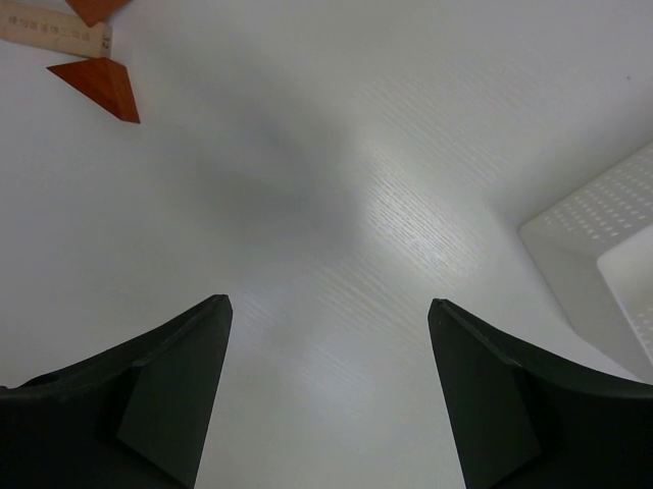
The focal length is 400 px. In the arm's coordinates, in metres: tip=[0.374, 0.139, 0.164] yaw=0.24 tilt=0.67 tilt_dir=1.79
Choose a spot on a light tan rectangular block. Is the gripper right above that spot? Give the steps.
Light tan rectangular block: at (26, 24)
Spot straight below the gripper: (324, 235)
Error right in the picture ~ -0.204 m
Error up in the picture ~ 0.151 m
Picture right, in the arm's axes = (cos(yaw), sin(yaw)) = (cos(0.24), sin(0.24)) = (0.971, 0.238)
Picture up, in the arm's axes = (-sin(yaw), cos(yaw)) = (-0.238, 0.971)
Move = error right * picture right + error up * picture up = -0.204 * (0.971, 0.238) + 0.151 * (-0.238, 0.971) = (-0.234, 0.098) m
Target = tip + move = (0.374, 0.139) + (-0.234, 0.098) = (0.140, 0.237) m
Length of the move = sqrt((-0.234)**2 + 0.098**2) = 0.254 m
Lined up (within 0.02 m)? 0.254 >= 0.02, so no
